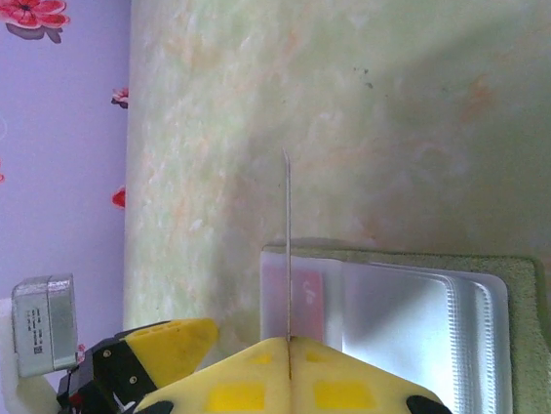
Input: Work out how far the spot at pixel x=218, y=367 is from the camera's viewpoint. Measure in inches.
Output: 3.0
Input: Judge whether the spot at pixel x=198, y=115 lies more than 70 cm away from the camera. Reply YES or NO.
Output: NO
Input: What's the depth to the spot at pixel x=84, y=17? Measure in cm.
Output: 63.4
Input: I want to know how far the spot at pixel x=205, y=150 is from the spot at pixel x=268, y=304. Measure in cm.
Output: 15.2
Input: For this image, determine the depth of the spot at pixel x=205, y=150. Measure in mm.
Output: 316
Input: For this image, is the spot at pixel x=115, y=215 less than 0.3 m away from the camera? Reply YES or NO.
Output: NO
